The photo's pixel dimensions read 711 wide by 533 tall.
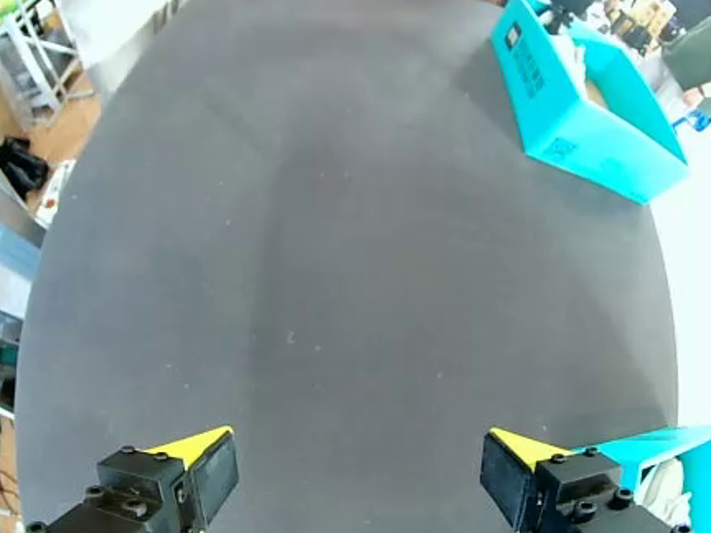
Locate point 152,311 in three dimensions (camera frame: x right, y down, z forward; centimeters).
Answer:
(-20.8, 4.0, 31.0)

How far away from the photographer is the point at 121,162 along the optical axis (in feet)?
1.198

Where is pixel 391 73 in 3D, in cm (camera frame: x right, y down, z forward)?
(5.4, -30.2, 48.0)

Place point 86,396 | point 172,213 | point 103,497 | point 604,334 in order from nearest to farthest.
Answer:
1. point 103,497
2. point 86,396
3. point 172,213
4. point 604,334

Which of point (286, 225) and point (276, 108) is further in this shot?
point (276, 108)

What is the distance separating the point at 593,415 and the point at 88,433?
0.595 m

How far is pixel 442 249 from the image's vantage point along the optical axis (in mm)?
380

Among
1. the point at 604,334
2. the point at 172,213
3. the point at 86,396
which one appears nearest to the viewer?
the point at 86,396

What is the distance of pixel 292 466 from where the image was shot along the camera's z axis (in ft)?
0.919

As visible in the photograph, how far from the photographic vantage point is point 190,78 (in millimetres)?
430

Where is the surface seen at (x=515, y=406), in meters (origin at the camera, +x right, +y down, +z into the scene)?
(0.176, 0.150, 0.329)

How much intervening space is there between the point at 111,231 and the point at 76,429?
0.743ft

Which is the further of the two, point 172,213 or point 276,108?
point 276,108

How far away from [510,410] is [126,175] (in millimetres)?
534

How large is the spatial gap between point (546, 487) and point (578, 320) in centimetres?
39.9

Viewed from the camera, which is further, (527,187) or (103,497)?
(527,187)

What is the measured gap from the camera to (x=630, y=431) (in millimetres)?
337

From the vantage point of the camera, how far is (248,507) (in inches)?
10.16

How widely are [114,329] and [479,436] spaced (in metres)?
0.400

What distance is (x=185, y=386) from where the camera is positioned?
0.952 ft

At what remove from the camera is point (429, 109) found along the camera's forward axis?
46.0cm

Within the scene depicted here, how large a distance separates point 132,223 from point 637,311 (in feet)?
2.306

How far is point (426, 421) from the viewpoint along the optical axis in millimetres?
312
